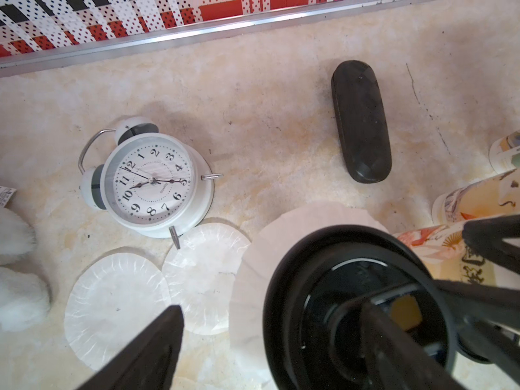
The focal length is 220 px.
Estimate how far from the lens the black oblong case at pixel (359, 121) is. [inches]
about 11.0 inches

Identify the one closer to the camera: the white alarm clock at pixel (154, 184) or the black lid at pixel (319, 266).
the black lid

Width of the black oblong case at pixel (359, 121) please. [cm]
about 6.1 centimetres

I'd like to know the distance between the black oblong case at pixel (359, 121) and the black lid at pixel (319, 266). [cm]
about 23.6 centimetres

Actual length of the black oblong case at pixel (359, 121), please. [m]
about 0.161 metres

